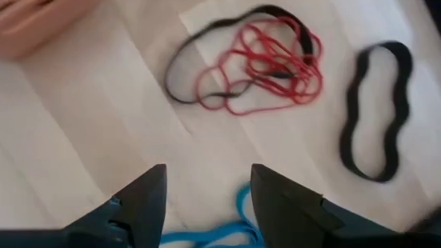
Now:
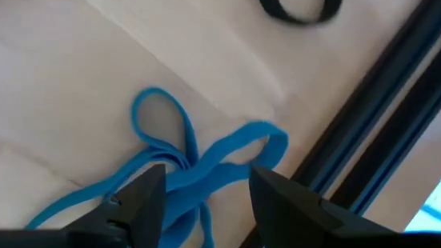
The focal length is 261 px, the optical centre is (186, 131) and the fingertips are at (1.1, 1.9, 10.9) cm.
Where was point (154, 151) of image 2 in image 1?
[245, 226]
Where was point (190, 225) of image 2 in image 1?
out of view
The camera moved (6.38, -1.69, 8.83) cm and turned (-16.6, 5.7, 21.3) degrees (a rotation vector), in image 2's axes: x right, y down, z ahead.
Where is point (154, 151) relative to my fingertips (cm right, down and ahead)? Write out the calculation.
Same point in image 1: (245, 226)
Lens distortion: small
Corrected for the turn = (245, 226) rotated by (16.6, -5.7, -21.3) degrees = (231, 126)
Parallax in x = 231 - 154 = 77 px
Pixels from centre = 231 - 186 = 45 px
Depth = (focal length × move right - pixels from centre × move ahead) / parallax = (261 × 6.38 - 45 × 8.83) / 77 = (1665.18 - 397.35) / 77 = 1267.83 / 77 = 16.5 cm
Right of the camera = (x - centre x) × depth / focal length = (154 - 186) × 16.5 / 261 = -2.0 cm
Down from the camera = (y - centre y) × depth / focal length = (151 - 131) × 16.5 / 261 = 1.3 cm
Offset = (right, down, depth) - fingertips = (-2.0, 1.3, 16.5) - (1.1, 1.9, 10.9) = (-3.1, -0.6, 5.6) cm
Between the fingers? no
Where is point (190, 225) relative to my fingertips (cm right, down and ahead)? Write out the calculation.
Same point in image 1: out of view, so can't triangulate
Estimated depth ≈ 17.6 cm
Right of the camera = (x - centre x) × depth / focal length = (190 - 186) × 17.6 / 261 = 0.3 cm
Down from the camera = (y - centre y) × depth / focal length = (225 - 131) × 17.6 / 261 = 6.3 cm
Offset = (right, down, depth) - fingertips = (0.3, 6.3, 17.6) - (1.1, 1.9, 10.9) = (-0.8, 4.4, 6.7) cm
Between the fingers? no
